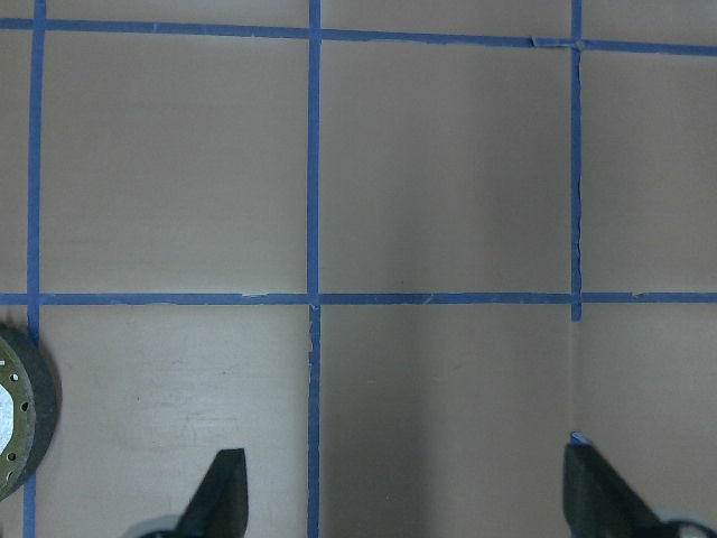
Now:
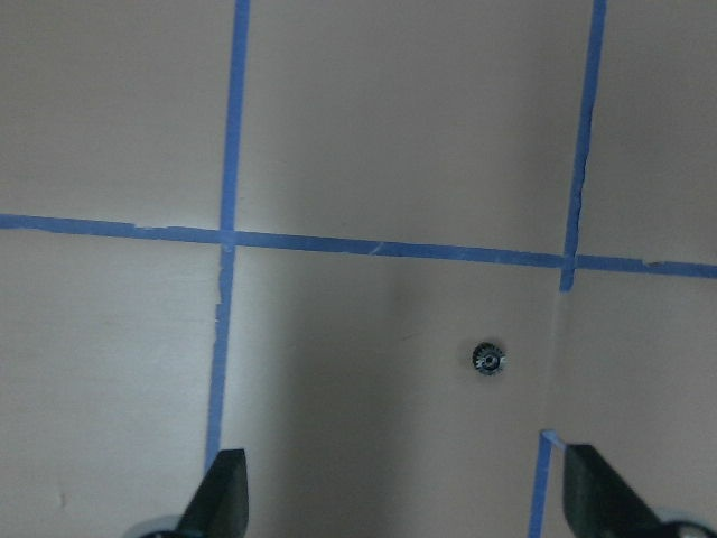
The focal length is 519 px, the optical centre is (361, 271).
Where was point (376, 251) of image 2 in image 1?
[429, 301]
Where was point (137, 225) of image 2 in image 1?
[243, 294]
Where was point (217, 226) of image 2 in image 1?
[305, 291]
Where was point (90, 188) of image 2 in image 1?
[207, 269]
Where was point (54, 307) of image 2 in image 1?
[181, 364]
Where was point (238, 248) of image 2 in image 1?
[322, 306]
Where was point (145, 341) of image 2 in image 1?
[254, 385]
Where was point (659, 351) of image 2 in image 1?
[653, 362]
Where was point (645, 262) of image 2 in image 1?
[634, 294]
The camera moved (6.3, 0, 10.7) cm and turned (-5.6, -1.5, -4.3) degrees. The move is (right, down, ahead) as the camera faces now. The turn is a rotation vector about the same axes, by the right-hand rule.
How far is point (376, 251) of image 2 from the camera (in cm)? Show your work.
Same point in image 1: (429, 301)
Lens distortion: small
Corrected for the turn = (429, 301) rotated by (5.6, 1.5, 4.3) degrees = (442, 256)
Parallax in x = 442 - 376 = 66 px
Pixels from centre = 442 - 361 = 81 px
Depth = (focal length · move right - pixels from centre · move ahead) / parallax = (519 · 6.3 - 81 · 10.7) / 66 = (3269.7 - 866.7) / 66 = 2403 / 66 = 36.4 cm
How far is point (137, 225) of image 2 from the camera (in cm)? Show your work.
Same point in image 1: (243, 294)
Lens distortion: small
Corrected for the turn = (243, 294) rotated by (5.6, 1.5, 4.3) degrees = (258, 235)
Parallax in x = 258 - 137 = 121 px
Pixels from centre = 258 - 361 = -103 px
Depth = (focal length · move right - pixels from centre · move ahead) / parallax = (519 · 6.3 - (-103) · 10.7) / 121 = (3269.7 - (-1102.1)) / 121 = 4371.8 / 121 = 36.1 cm
